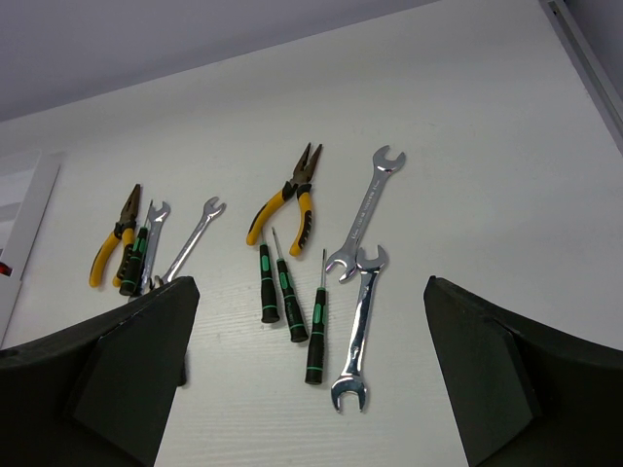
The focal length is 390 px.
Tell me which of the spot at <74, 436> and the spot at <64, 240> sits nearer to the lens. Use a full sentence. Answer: In the comparison between the spot at <74, 436> and the spot at <64, 240>, the closer to the camera is the spot at <74, 436>.
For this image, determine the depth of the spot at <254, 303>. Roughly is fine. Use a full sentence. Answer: The distance between the lens and the spot at <254, 303> is 43 cm.
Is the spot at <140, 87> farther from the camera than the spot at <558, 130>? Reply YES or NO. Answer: YES
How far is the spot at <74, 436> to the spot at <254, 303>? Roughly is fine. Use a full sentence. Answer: distance from the spot at <74, 436> to the spot at <254, 303> is roughly 36 cm
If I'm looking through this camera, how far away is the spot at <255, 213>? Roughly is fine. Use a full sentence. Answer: Measured from the camera, the spot at <255, 213> is 49 cm away.
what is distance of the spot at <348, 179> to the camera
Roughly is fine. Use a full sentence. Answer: Looking through the camera, the spot at <348, 179> is about 47 cm away.
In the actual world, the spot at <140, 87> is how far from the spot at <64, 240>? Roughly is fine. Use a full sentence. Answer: Going straight from the spot at <140, 87> to the spot at <64, 240> covers 31 cm.
